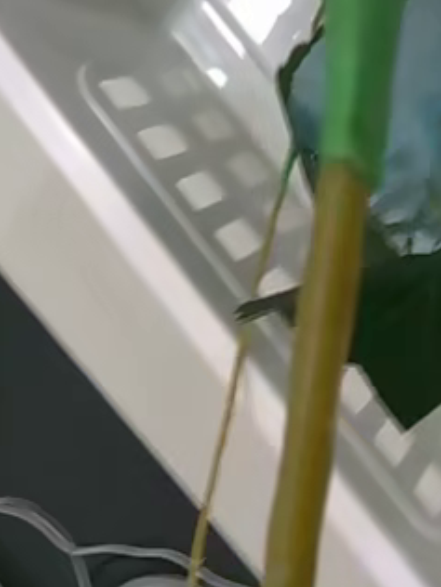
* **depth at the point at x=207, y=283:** 10 inches.
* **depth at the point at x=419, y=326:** 5 inches.
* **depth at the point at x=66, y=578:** 68 inches.
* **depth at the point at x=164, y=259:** 10 inches.
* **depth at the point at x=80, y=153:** 10 inches.
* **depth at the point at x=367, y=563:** 10 inches.
